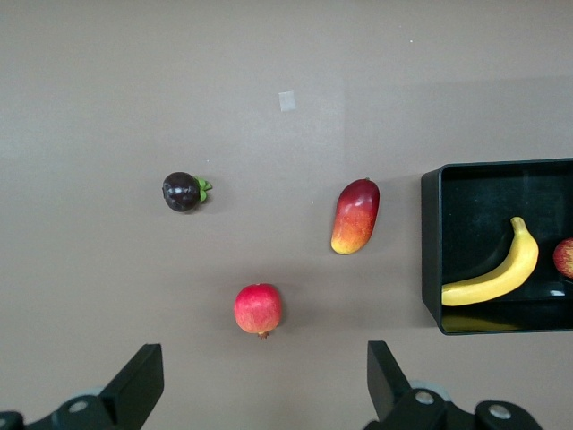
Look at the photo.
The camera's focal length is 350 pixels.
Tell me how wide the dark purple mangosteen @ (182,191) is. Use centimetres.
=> 6.4 cm
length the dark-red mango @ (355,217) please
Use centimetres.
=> 11.7 cm
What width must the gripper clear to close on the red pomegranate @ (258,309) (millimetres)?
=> 77 mm
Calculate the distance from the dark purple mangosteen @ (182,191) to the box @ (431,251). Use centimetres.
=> 38.7 cm
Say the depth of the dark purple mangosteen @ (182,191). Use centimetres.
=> 52.1 cm
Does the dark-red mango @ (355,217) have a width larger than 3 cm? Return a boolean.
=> true
